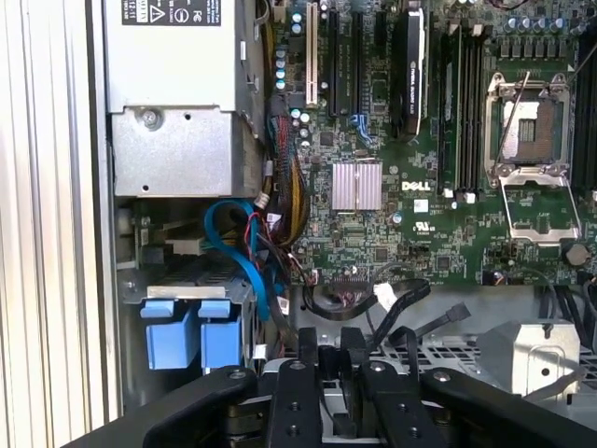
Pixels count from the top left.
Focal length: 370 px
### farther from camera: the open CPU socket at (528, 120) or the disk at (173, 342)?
open CPU socket

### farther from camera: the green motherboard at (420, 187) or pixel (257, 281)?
green motherboard at (420, 187)

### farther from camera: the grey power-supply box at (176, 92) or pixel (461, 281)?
pixel (461, 281)

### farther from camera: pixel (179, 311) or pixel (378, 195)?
pixel (378, 195)

